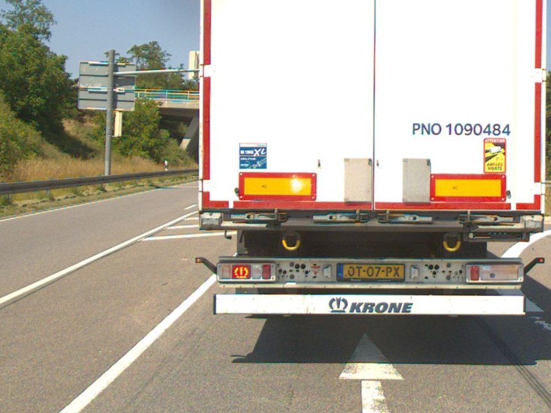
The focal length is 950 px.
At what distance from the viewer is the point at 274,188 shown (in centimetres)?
696

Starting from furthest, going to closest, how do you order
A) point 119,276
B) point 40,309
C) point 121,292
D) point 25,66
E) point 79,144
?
point 79,144 → point 25,66 → point 119,276 → point 121,292 → point 40,309

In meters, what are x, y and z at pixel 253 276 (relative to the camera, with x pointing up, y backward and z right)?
(-0.50, -7.23, -0.16)

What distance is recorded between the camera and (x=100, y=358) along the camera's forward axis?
7.56m

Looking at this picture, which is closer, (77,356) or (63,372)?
(63,372)

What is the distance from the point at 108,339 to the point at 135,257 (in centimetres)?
674

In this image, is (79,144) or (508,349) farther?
(79,144)

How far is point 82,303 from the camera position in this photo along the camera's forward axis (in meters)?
10.4

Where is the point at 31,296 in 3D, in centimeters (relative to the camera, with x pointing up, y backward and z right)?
(-94, -1093, -268)

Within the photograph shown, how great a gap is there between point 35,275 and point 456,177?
750 centimetres

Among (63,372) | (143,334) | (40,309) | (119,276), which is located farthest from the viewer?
(119,276)

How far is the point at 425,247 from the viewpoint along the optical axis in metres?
9.49

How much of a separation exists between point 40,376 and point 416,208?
2.92m

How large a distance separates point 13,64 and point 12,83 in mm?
1370

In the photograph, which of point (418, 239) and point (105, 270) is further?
point (105, 270)

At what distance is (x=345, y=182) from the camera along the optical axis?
24.1 feet

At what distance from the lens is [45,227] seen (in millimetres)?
21600

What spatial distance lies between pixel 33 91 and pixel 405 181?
67.8 meters

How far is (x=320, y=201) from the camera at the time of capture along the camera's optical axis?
6970 millimetres

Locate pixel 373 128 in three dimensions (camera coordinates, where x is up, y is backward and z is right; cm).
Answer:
(56, -711, 74)

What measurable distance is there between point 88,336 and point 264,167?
2511 mm

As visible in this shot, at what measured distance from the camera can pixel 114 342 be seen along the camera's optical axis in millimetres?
8185

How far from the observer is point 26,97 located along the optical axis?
236 ft
